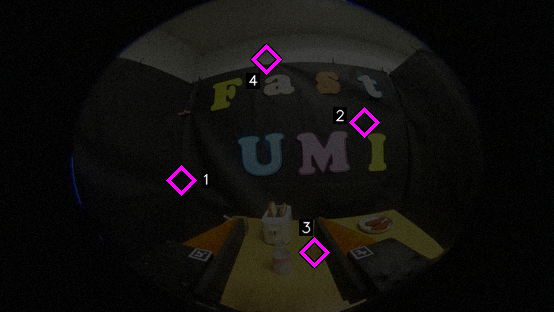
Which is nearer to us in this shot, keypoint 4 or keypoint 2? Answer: keypoint 2
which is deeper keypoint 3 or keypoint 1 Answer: keypoint 1
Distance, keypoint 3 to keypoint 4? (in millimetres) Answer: 1705
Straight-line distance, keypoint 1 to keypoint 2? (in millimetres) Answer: 1524
